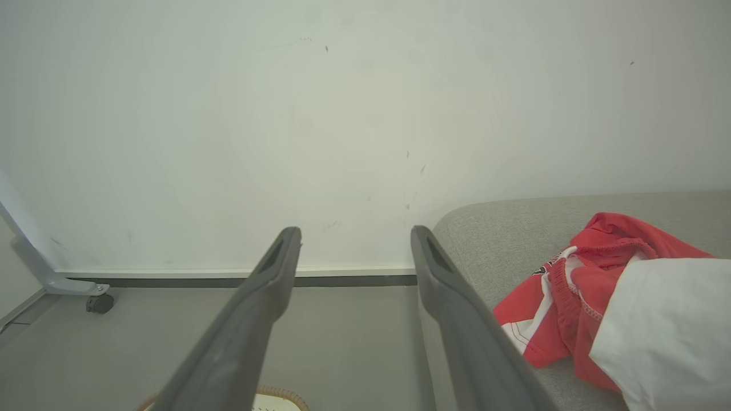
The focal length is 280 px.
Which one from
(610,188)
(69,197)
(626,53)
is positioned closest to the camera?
(626,53)

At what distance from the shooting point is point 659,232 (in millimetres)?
271

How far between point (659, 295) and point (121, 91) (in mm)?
876

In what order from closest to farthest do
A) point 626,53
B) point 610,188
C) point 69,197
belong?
1. point 626,53
2. point 610,188
3. point 69,197

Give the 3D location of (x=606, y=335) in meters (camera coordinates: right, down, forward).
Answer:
(0.164, 0.074, 0.177)

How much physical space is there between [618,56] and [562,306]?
1.736 ft

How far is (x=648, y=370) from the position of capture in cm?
16.1

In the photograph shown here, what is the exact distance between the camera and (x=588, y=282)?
0.208 meters

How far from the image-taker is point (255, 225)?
2.381ft

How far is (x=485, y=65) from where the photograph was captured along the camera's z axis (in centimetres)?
50.0

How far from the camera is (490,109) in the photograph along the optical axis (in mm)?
538

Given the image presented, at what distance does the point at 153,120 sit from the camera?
0.597m

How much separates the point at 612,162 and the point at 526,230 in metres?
0.383

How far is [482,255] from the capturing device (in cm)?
37.8

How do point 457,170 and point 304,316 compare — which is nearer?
point 457,170

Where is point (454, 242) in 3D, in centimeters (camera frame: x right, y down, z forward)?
(14.4, 2.6, 43.0)

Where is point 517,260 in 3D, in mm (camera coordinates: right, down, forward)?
(196, 45, 346)

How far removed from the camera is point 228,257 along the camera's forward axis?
0.792 m

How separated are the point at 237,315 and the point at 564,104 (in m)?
0.672

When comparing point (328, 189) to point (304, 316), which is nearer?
point (328, 189)

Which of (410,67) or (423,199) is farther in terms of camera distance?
(423,199)

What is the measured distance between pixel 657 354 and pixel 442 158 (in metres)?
0.493

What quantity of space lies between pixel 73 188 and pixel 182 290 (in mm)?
398
